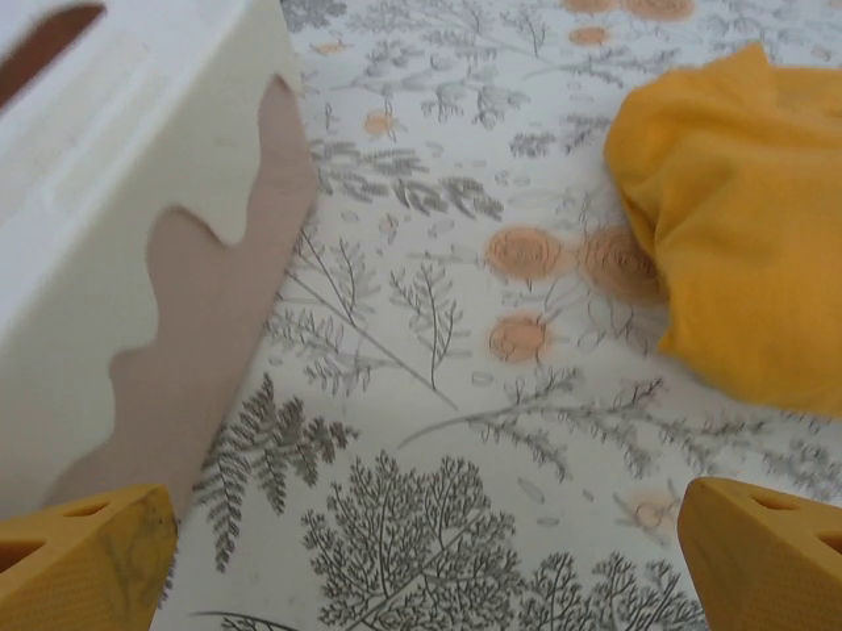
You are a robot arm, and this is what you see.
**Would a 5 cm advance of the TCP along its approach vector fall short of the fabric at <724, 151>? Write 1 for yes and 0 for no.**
1

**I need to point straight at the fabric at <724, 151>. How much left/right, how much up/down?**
right 9.2 cm, up 5.0 cm

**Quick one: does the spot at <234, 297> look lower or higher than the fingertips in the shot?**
higher

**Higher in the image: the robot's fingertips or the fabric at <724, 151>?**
the fabric at <724, 151>

